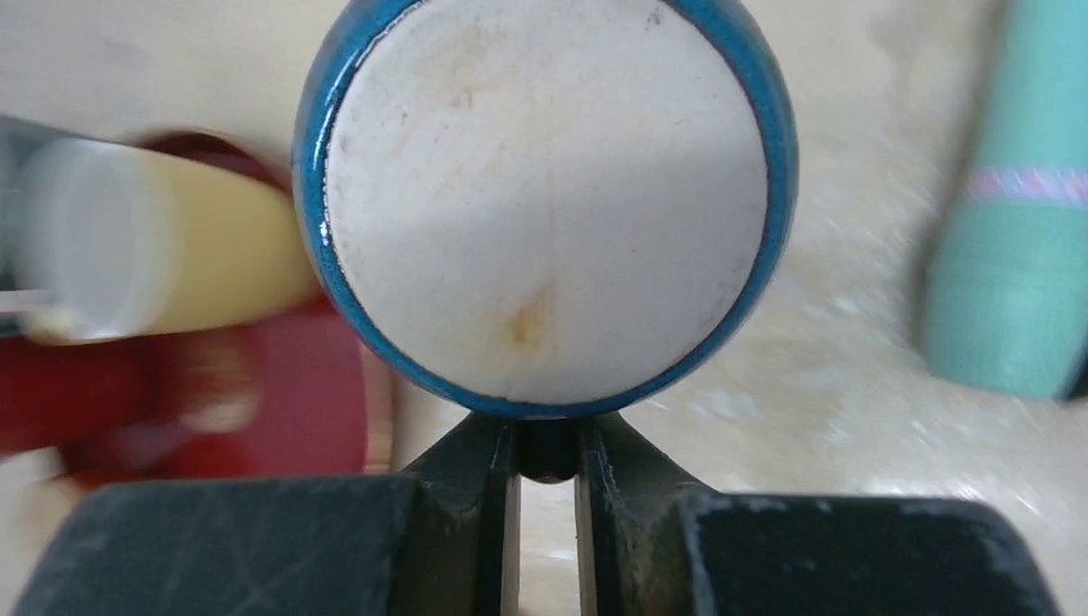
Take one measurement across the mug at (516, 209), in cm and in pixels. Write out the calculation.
Real span: about 7.1 cm
Edges: (297, 209), (792, 209)
Apparent span = 792 - 297 = 495 px
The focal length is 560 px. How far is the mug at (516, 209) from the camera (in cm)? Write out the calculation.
Depth = focal length * real span / apparent span = 560 * 7.1 / 495 = 8.0 cm
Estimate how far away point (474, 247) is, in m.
0.078
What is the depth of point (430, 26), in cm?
7.0
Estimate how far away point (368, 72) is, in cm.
7.1
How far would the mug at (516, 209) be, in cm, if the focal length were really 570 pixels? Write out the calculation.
Depth = focal length * real span / apparent span = 570 * 7.1 / 495 = 8.2 cm
